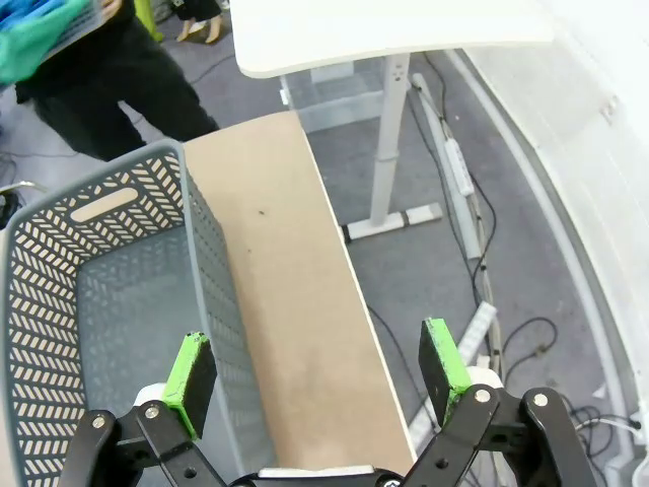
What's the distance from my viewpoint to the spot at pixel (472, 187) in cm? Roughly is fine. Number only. 137
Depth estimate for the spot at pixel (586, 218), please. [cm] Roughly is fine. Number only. 114
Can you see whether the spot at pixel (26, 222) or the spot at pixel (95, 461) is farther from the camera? spot at pixel (26, 222)
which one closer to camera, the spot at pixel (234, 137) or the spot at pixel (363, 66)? spot at pixel (234, 137)
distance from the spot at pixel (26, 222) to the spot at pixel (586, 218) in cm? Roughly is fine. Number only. 155
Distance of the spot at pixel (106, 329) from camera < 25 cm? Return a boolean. False
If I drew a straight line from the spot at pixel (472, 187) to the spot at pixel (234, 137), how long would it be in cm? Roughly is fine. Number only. 116
